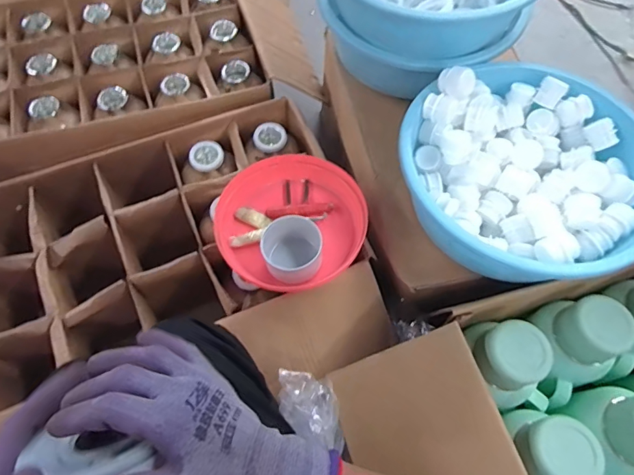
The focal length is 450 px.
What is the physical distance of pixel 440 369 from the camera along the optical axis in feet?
1.864

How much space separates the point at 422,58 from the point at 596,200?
36.3 cm

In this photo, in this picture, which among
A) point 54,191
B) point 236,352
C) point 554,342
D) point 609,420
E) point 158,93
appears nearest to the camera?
point 236,352

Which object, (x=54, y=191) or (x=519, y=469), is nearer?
(x=519, y=469)

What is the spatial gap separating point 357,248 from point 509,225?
0.719 feet

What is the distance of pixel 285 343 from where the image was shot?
66.4cm

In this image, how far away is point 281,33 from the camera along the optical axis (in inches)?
38.72

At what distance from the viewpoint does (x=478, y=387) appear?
0.542 metres

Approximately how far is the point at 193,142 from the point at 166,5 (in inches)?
14.54

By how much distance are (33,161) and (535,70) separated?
843 mm

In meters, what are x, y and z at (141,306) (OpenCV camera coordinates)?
(-0.280, 0.110, 0.713)

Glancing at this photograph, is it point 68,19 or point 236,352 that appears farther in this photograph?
point 68,19

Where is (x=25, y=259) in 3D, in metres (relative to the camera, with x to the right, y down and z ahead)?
(-0.456, 0.035, 0.702)

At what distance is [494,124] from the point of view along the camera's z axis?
690mm

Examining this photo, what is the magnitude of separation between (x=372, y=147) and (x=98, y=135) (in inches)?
19.17

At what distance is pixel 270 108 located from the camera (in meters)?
0.834

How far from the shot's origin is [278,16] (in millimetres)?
1014

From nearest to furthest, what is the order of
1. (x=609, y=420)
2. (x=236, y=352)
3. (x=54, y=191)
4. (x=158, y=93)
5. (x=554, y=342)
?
(x=236, y=352), (x=609, y=420), (x=554, y=342), (x=54, y=191), (x=158, y=93)

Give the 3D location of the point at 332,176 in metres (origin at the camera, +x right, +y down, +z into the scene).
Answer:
(0.025, -0.101, 0.741)

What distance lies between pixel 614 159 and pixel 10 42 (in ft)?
3.700

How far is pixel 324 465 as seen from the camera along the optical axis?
307 millimetres

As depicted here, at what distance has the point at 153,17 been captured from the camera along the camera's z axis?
95.4 centimetres

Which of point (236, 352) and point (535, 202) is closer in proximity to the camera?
point (236, 352)
